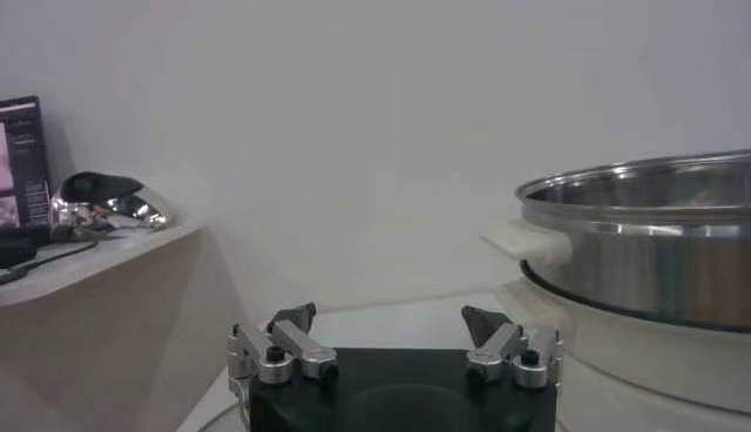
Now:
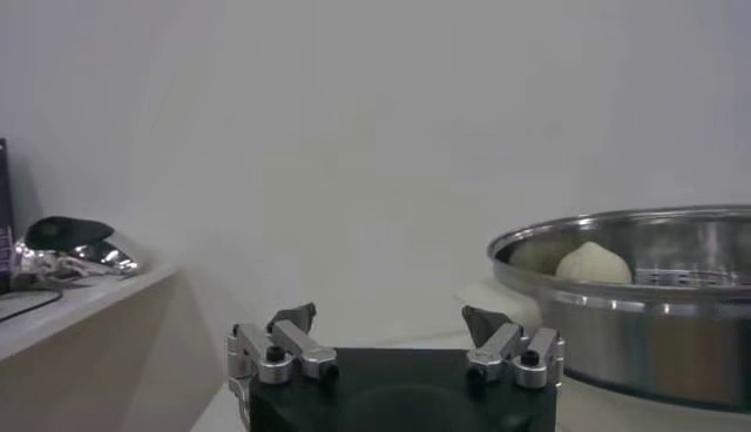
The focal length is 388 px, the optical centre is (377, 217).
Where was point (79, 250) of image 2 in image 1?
[111, 204]
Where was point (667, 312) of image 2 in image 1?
[708, 235]
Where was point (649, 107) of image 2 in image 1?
[691, 56]
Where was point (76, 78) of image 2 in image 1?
[102, 34]
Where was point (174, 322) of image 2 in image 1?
[202, 276]
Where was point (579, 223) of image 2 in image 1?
[613, 172]
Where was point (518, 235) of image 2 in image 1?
[548, 182]
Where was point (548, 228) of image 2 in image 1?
[581, 176]
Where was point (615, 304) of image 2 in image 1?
[652, 230]
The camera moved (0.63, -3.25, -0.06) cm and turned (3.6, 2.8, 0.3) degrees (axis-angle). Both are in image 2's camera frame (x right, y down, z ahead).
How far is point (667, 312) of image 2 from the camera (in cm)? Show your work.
Same point in image 1: (708, 235)
Lens distortion: small
Corrected for the turn = (708, 235) rotated by (-3.6, -2.8, -0.3) degrees = (678, 257)
Parallax in y = 257 - 312 = -55 px
Pixels from centre = 257 - 217 = 40 px
Depth = (focal length × move down - pixels from centre × move ahead) / parallax = (388 × (-3.25) - 40 × (-0.06)) / (-55) = (-1261 - (-2.4)) / (-55) = -1258.6 / (-55) = 22.9 cm
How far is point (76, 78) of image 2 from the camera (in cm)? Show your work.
Same point in image 1: (102, 34)
Lens distortion: small
Corrected for the turn = (102, 34) rotated by (-3.6, -2.8, -0.3) degrees = (80, 58)
Parallax in y = 58 - 78 = -20 px
Pixels from centre = 58 - 217 = -159 px
Depth = (focal length × move down - pixels from centre × move ahead) / parallax = (388 × (-3.25) - (-159) × (-0.06)) / (-20) = (-1261 - 9.54) / (-20) = -1270.54 / (-20) = 63.5 cm
